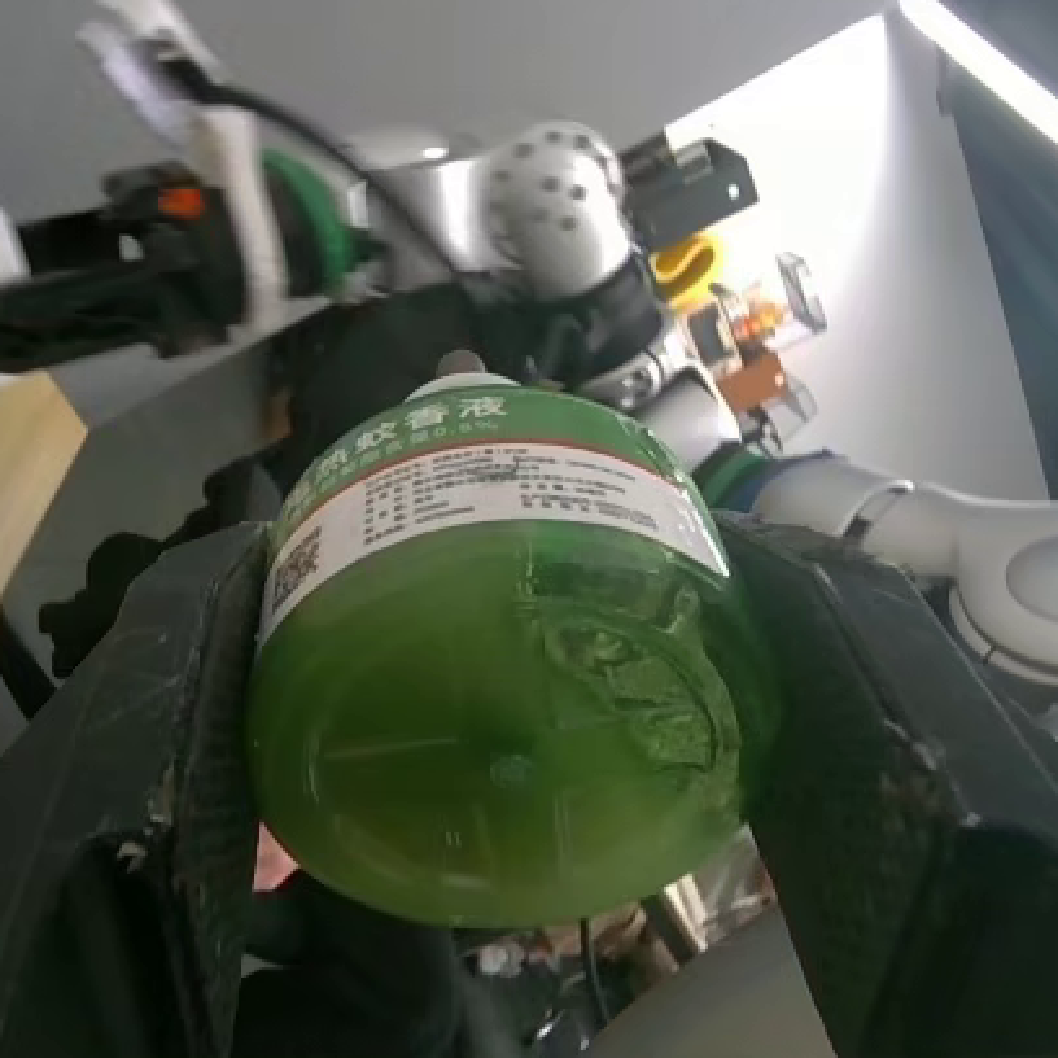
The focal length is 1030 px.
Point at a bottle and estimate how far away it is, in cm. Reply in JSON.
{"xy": [483, 662], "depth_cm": 7.1}
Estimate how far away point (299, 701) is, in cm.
7.3
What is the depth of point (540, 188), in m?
0.370
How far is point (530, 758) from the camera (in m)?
0.075
